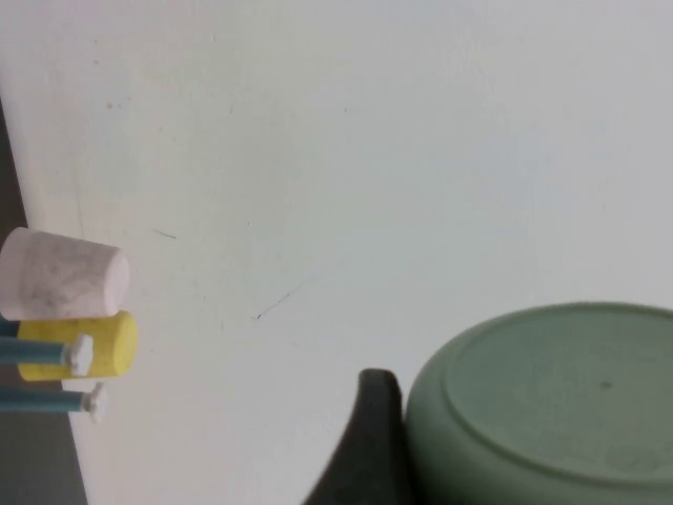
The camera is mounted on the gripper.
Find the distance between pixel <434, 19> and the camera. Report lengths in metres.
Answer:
The camera is 0.561 m from pixel <434, 19>.
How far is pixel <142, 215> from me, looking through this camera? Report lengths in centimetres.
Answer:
Pixel <142, 215> sits about 66.1 cm away.
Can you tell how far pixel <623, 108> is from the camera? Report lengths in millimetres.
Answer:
That's 601 mm.
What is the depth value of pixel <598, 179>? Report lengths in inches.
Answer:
Depth: 25.0 in.
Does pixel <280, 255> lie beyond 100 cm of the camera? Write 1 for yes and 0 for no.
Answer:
0
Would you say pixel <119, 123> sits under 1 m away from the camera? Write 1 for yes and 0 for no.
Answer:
1
